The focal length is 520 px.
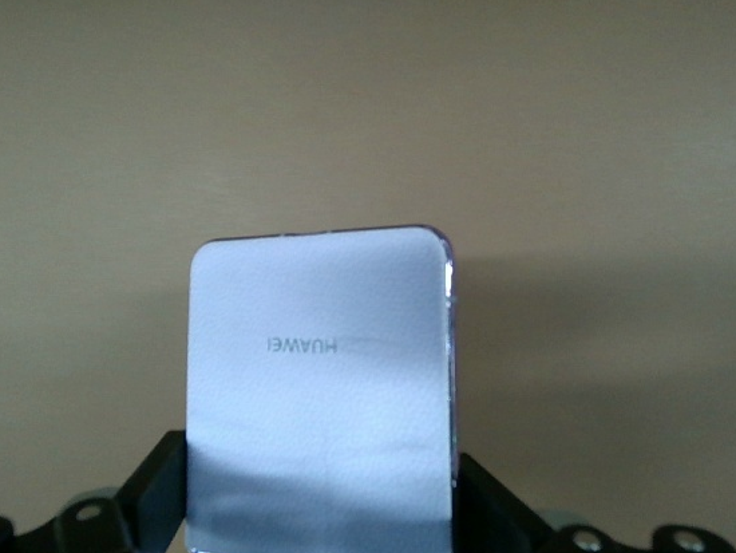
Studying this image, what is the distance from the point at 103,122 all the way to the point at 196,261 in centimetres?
15.7

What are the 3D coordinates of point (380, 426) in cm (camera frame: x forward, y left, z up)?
(12.7, -0.3, -3.6)

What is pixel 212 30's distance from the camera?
0.249 metres

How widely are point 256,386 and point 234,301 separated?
0.023 meters

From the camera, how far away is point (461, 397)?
251 millimetres

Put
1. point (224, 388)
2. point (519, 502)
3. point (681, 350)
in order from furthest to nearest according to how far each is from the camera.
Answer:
point (681, 350)
point (224, 388)
point (519, 502)

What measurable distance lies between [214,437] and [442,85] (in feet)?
0.614

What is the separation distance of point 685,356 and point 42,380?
1.039 ft

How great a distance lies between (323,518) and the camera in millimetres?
130

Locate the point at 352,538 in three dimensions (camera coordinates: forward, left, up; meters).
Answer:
(0.127, 0.004, -0.064)

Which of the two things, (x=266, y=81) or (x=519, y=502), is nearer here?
(x=519, y=502)

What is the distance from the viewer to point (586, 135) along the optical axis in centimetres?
24.2

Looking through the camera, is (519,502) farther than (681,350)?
No

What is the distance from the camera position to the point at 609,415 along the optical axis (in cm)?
24.8

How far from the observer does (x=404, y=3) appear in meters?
0.244

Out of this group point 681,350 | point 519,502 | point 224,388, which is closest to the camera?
point 519,502

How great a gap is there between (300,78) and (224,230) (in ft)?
0.272

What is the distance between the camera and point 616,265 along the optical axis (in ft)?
0.801

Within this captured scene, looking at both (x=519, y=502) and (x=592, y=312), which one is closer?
(x=519, y=502)

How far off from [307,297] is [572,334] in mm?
161

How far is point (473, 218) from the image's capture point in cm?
24.7

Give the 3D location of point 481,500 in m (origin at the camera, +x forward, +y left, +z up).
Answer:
(0.119, -0.026, -0.051)

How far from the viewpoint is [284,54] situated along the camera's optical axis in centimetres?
24.8
